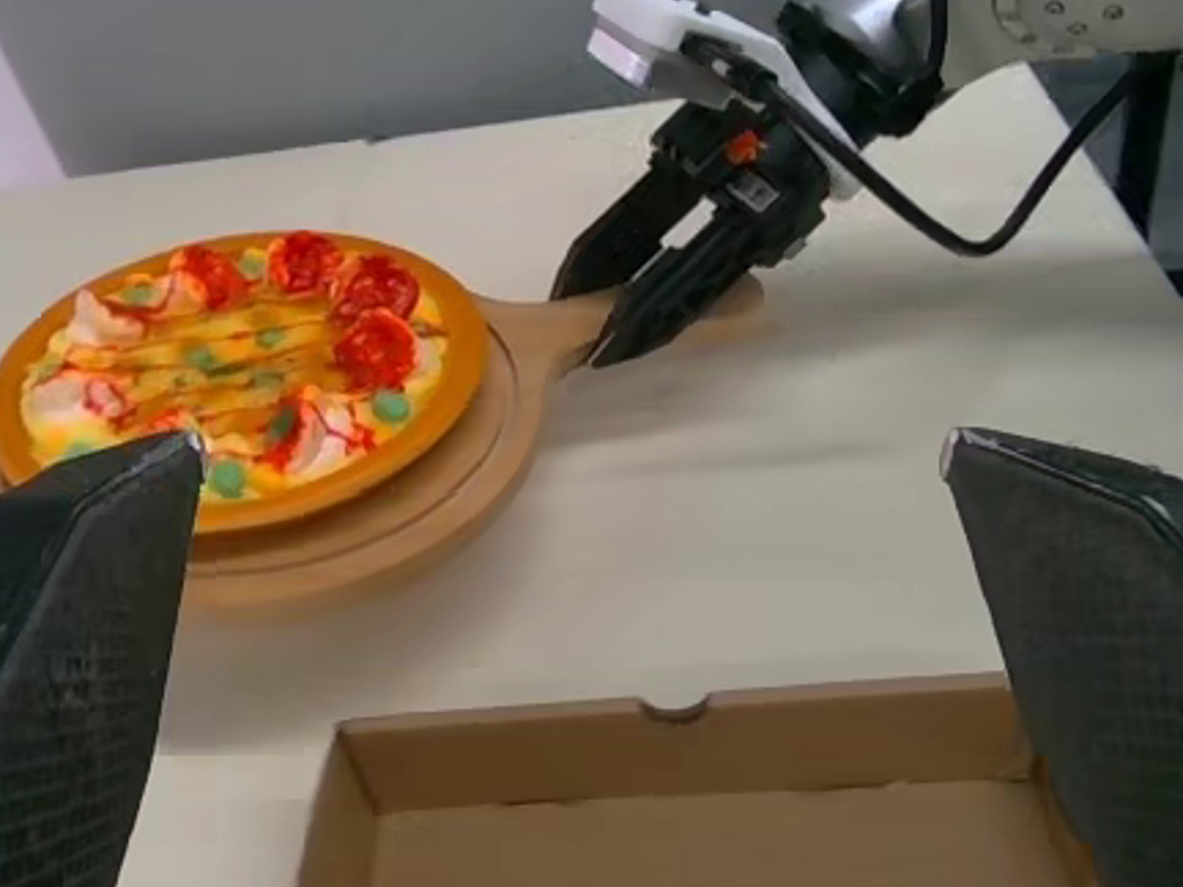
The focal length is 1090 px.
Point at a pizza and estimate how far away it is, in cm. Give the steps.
Location: (294, 349)
Edge pixels: (21, 393), (448, 349)
Apparent size = sqrt((448 - 21)**2 + (393 - 349)**2) = 429 px
True size ~ 14.2 cm
Distance from the camera = focal length * true size / apparent size = 1090 * 14.2 / 429 = 36.1 cm
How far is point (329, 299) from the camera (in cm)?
39.4
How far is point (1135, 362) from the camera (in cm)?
39.2
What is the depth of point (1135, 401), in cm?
37.8
